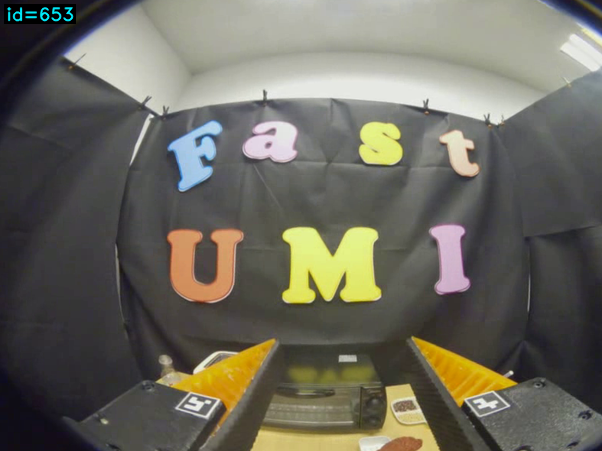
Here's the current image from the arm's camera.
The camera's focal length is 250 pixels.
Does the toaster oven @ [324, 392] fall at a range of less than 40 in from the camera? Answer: yes
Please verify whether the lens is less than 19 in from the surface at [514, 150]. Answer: no
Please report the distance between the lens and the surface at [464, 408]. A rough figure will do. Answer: 2 in
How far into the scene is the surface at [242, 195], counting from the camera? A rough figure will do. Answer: 38 in
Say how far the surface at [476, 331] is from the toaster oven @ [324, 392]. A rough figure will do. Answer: 29 in
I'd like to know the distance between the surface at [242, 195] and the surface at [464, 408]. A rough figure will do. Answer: 38 in
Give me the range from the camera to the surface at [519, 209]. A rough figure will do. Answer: 32 in
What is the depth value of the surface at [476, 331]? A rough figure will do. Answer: 28 in
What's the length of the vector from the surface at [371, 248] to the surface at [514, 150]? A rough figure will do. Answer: 39 in
